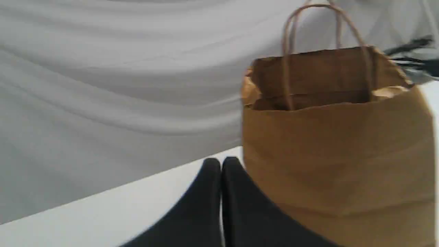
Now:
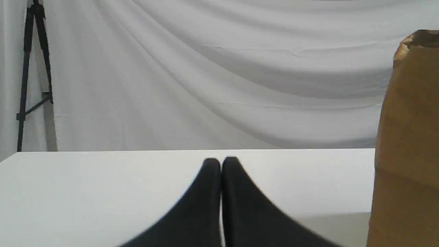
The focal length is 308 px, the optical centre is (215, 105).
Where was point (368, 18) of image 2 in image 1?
[231, 12]
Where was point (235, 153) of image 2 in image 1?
[137, 183]
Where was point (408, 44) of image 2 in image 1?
[249, 75]
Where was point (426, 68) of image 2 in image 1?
[258, 122]
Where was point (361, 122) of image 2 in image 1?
hidden
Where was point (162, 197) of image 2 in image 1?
out of view
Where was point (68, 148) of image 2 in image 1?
out of view
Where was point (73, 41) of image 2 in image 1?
out of view
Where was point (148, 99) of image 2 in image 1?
[29, 139]
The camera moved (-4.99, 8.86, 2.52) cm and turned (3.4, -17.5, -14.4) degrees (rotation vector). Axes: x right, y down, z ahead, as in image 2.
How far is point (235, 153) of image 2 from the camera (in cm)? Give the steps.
Same point in image 1: (137, 183)
Lens distortion: small
Corrected for the turn = (137, 183) rotated by (-3.4, 17.5, 14.4) degrees = (213, 189)
Disparity in y = 189 - 153 = 36 px
Pixels from centre = 189 - 105 = 84 px
Depth = (focal length · move down - pixels from centre · move ahead) / disparity = (308 · 8.86 - 84 · 2.52) / 36 = (2728.88 - 211.68) / 36 = 2517.2 / 36 = 69.9 cm
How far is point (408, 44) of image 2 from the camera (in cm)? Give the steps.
Same point in image 1: (249, 75)
Lens distortion: small
Corrected for the turn = (249, 75) rotated by (-3.4, 17.5, 14.4) degrees = (354, 114)
Disparity in y = 114 - 44 = 70 px
Pixels from centre = 114 - 105 = 9 px
Depth = (focal length · move down - pixels from centre · move ahead) / disparity = (308 · 8.86 - 9 · 2.52) / 70 = (2728.88 - 22.68) / 70 = 2706.2 / 70 = 38.7 cm
